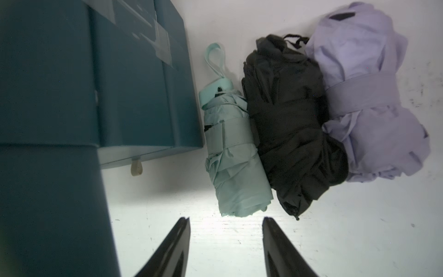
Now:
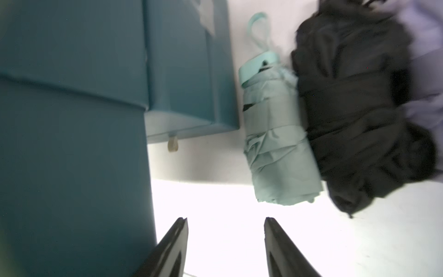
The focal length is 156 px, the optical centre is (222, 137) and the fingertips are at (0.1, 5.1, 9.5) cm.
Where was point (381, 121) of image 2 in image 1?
[308, 138]
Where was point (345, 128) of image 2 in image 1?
[283, 145]
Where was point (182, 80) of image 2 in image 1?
[138, 113]
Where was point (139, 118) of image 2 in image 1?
[91, 155]
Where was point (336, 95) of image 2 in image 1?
[276, 117]
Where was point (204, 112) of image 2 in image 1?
[163, 139]
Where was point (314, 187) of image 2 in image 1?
[265, 197]
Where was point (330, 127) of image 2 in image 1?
[273, 144]
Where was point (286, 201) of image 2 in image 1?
[244, 212]
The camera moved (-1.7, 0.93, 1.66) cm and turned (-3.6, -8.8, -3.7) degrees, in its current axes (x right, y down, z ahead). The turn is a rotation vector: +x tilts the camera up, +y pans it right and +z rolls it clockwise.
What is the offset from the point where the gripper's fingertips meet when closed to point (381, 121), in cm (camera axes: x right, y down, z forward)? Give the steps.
Same point in image 1: (308, 138)
Lens distortion: small
With the camera's turn undone = (308, 138) rotated by (3.6, 8.8, 3.7) degrees = (343, 135)
Parallax in x = 343 − 381 = -38 px
Pixels from centre = 343 − 222 = 121 px
Depth = (focal length × move right − pixels from centre × move ahead) ÷ parallax = (156 × (-1.7) − 121 × 1.66) ÷ (-38) = (-265.2 − 200.86) ÷ (-38) = -466.06 ÷ (-38) = 12.3 cm
Right of the camera = (x − centre x) × depth ÷ focal length = (381 − 222) × 12.3 ÷ 156 = 12.5 cm
Down from the camera = (y − centre y) × depth ÷ focal length = (121 − 137) × 12.3 ÷ 156 = -1.3 cm
Offset = (right, down, depth) − fingertips = (12.5, -1.3, 12.3) − (0.1, 5.1, 9.5) = (12.4, -6.4, 2.8) cm
Between the fingers? no
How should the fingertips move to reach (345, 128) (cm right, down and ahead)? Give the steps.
Same point in image 1: (283, 145)
Lens distortion: small
With the camera's turn undone = (283, 145) rotated by (3.6, 8.8, 3.7) degrees = (312, 140)
Parallax in x = 312 − 345 = -33 px
Pixels from centre = 312 − 222 = 90 px
Depth = (focal length × move right − pixels from centre × move ahead) ÷ parallax = (156 × (-1.7) − 90 × 1.66) ÷ (-33) = (-265.2 − 149.4) ÷ (-33) = -414.6 ÷ (-33) = 12.6 cm
Right of the camera = (x − centre x) × depth ÷ focal length = (345 − 222) × 12.6 ÷ 156 = 9.9 cm
Down from the camera = (y − centre y) × depth ÷ focal length = (128 − 137) × 12.6 ÷ 156 = -0.7 cm
Offset = (right, down, depth) − fingertips = (9.9, -0.7, 12.6) − (0.1, 5.1, 9.5) = (9.8, -5.8, 3.1) cm
Between the fingers? no
